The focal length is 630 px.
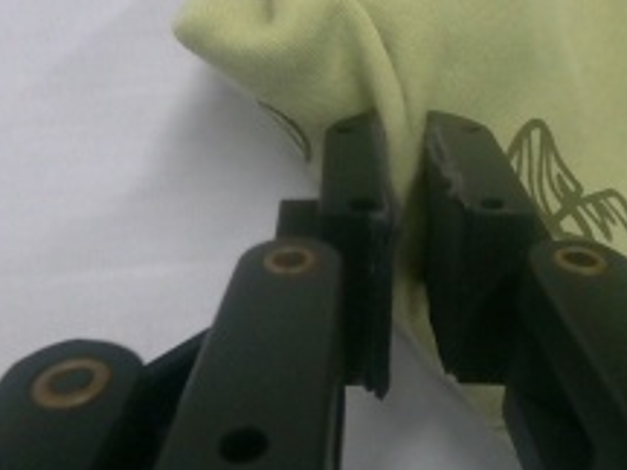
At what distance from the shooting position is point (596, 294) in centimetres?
7.1

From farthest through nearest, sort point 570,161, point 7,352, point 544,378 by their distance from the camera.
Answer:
point 570,161 → point 7,352 → point 544,378

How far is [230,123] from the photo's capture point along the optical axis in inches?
4.58

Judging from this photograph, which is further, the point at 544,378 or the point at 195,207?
the point at 195,207

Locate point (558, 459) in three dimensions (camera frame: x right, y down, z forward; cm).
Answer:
(3.0, 2.7, 7.5)

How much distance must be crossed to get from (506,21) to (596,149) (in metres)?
0.033

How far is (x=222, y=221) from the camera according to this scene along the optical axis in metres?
0.113

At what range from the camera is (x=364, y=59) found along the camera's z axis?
104 millimetres

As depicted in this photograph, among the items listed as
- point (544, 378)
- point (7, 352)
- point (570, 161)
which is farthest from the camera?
point (570, 161)

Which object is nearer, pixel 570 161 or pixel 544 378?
pixel 544 378

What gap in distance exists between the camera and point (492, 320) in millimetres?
87

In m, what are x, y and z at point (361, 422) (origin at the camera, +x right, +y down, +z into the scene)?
(0.009, 0.033, 0.110)

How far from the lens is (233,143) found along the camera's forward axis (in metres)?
0.115

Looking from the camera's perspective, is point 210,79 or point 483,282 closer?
point 483,282

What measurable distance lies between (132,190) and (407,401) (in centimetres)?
6.1

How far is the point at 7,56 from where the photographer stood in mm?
112

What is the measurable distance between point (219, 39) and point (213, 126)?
0.020 m

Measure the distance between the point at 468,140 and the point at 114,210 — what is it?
0.199 feet

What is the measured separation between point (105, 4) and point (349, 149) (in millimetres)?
55

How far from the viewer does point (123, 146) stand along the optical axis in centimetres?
11.2

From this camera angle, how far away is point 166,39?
4.64 inches

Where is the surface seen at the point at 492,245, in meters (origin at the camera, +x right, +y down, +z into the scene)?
(0.024, 0.001, 0.083)
